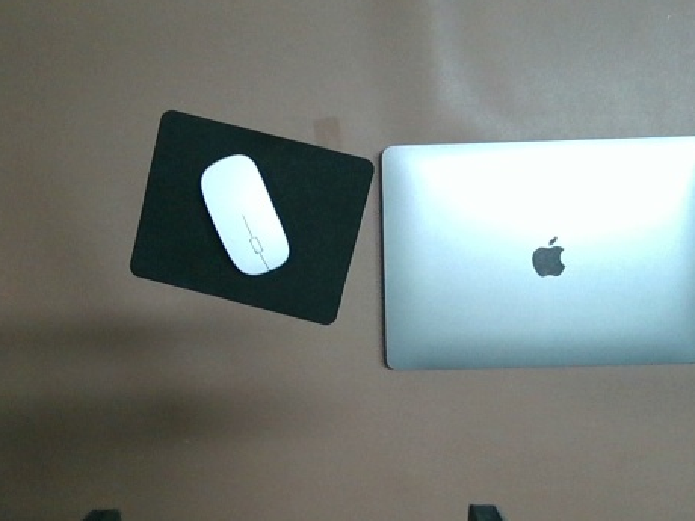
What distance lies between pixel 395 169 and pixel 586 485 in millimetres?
365

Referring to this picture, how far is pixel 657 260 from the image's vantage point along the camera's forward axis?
54.9 centimetres

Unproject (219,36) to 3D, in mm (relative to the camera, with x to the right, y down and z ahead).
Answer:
(-118, -205, 549)

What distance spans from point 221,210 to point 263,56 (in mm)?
148

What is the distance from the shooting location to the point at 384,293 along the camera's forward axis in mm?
561

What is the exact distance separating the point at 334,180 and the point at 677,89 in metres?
0.32

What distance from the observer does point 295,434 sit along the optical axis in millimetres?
574

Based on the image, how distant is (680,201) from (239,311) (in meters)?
0.42

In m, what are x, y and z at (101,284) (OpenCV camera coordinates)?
(-0.241, 0.024, 0.568)

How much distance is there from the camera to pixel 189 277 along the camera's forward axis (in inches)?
22.23

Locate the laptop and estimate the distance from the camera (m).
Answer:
(552, 251), 0.550 m

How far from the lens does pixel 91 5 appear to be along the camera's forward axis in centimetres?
54.9

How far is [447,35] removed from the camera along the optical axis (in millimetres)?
545

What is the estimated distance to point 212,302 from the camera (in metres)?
0.57

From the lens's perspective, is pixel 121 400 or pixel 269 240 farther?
pixel 121 400

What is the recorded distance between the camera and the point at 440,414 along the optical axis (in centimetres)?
56.9
